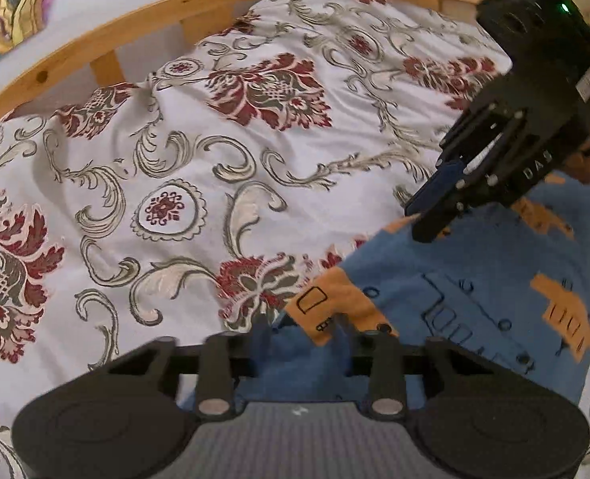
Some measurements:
Say the depth of the white bedspread at <218, 172>. I need it in millimeters. A rough figure will do. Use a full sentence.
The white bedspread at <218, 172> has a depth from the camera of 253 mm.

Given pixel <438, 357> and the blue pants at <456, 292>, return the one farther from the camera. Use a full sentence.
Of the two, pixel <438, 357> and the blue pants at <456, 292>, the farther is the blue pants at <456, 292>.

please estimate depth for pixel <391, 291>
I need it in millimeters. A rough figure will do. Use a full sentence.
Seen from the camera, pixel <391, 291> lies at a depth of 171 mm.

How much distance lies between the white bedspread at <218, 172> and the blue pants at <456, 292>, point to point? I need it in millimeters. A rough figure will do. Use a full sentence.
In the real scene, the white bedspread at <218, 172> and the blue pants at <456, 292> are separated by 212 mm, point to point.

Now find how far pixel <87, 316> is from pixel <412, 206>. I need it in millimeters. A rough figure will do. Tell me briefly.
The distance of pixel <412, 206> from pixel <87, 316> is about 260 mm.

Does pixel <105, 48> lie farther from the camera than pixel <87, 316>?
Yes.

which is deeper pixel <331, 244> or pixel <129, 68>
Use a full sentence.
Of pixel <331, 244> and pixel <129, 68>, the camera is farther from pixel <129, 68>.

